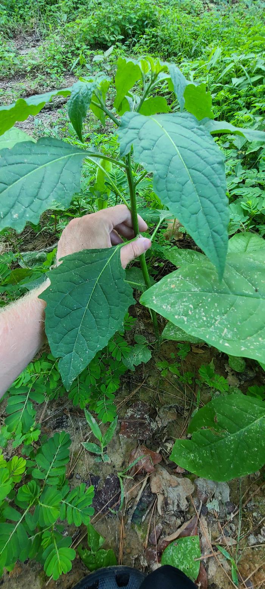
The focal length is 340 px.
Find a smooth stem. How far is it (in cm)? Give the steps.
Pixel: (137, 232)
Opposite edges: (128, 155), (158, 340)
Size in pixels = √((158 - 128)² + (340 - 155)²) = 187 px
True size ≈ 21.0 cm
Depth = focal length × true size / size in pixels = 340 × 21.0 / 187 = 38.2 cm
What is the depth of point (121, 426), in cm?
46.0
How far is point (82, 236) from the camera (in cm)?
40.8
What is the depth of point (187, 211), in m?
0.250
